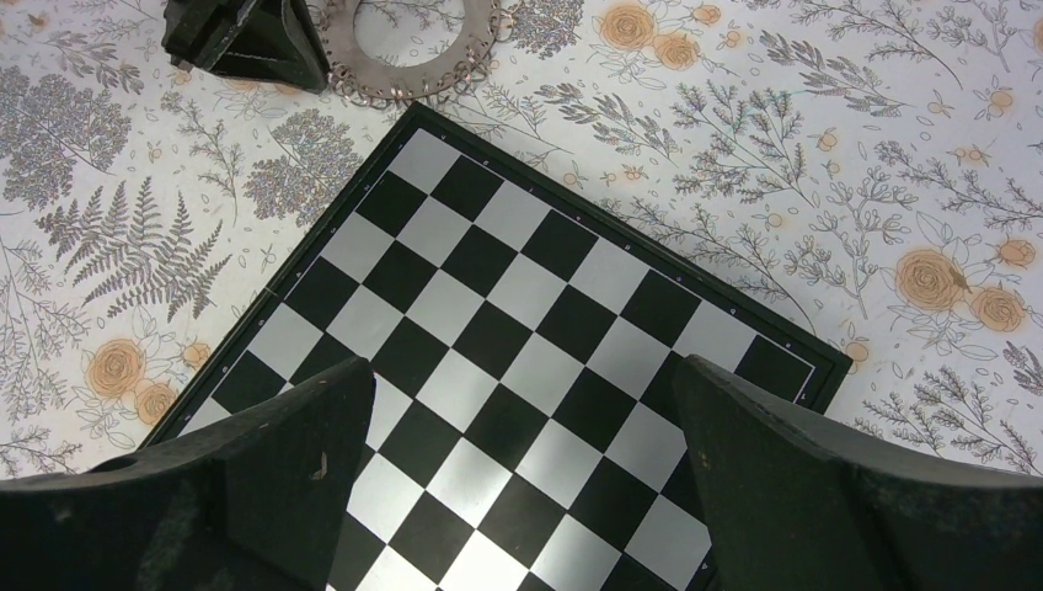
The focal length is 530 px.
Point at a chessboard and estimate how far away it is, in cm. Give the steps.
Pixel: (523, 314)
Edges: (284, 267), (706, 551)
Apparent size = sqrt((706 - 284)**2 + (551 - 267)**2) = 509 px
Actual size ~ 29.8 cm
Depth = focal length * actual size / apparent size = 530 * 29.8 / 509 = 31.0 cm
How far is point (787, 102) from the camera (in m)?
0.36
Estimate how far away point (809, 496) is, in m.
0.08
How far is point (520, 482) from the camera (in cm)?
29.3
